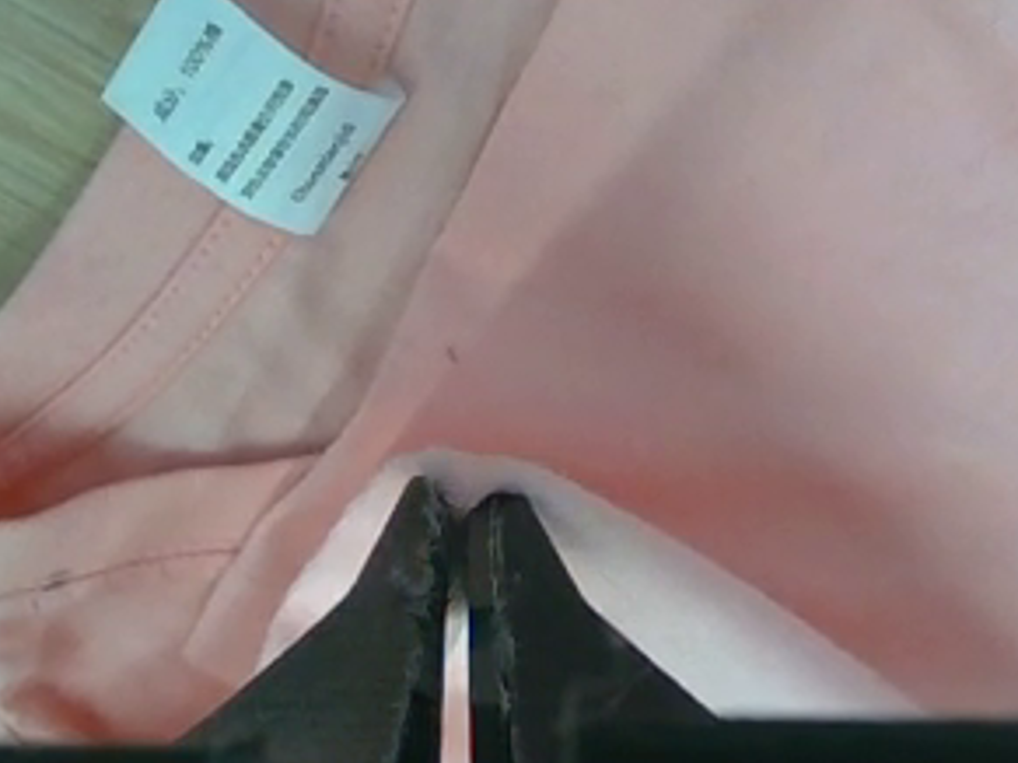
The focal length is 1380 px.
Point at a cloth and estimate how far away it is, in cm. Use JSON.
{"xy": [991, 183], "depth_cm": 19.5}
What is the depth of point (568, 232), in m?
0.200
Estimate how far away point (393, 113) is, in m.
0.186
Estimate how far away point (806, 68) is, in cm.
18.7
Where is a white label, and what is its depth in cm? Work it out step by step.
Pixel: (243, 113)
Endpoints: (133, 41), (355, 173)
Apparent size = √((355 - 133)² + (173 - 41)²) = 258 px
Physical size ≈ 3.4 cm
Distance = focal length × physical size / apparent size = 1380 × 3.4 / 258 = 18.2 cm
